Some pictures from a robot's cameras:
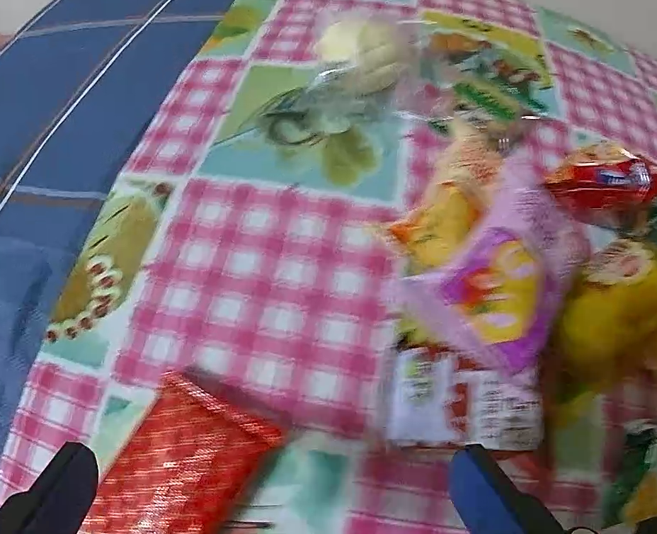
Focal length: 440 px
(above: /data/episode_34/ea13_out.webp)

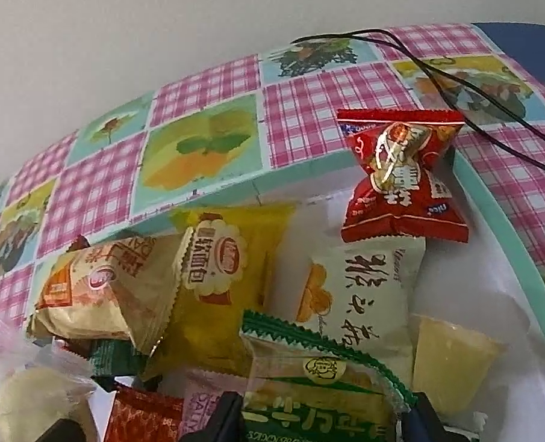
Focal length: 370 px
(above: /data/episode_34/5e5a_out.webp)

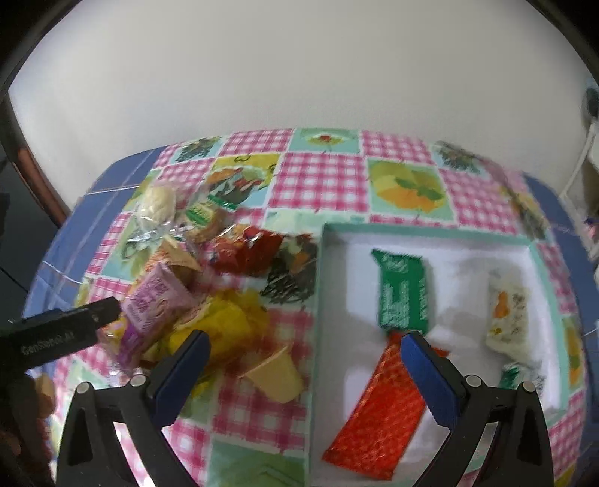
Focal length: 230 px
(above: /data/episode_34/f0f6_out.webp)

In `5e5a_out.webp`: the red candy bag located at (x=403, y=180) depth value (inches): 7.0
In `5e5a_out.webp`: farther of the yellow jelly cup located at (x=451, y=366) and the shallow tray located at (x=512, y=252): shallow tray
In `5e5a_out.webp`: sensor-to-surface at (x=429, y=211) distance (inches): 7.3
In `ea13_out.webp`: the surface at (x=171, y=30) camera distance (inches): 13.2
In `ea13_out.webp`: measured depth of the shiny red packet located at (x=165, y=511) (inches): 5.6
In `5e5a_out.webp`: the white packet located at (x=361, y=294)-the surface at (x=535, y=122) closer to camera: white packet located at (x=361, y=294)
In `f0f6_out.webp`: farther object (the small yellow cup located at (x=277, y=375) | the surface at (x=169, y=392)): small yellow cup located at (x=277, y=375)
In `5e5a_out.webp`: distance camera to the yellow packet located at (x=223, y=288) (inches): 6.4
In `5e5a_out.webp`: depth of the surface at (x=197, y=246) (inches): 6.9
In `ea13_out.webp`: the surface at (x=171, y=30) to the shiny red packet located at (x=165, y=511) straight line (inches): 14.8
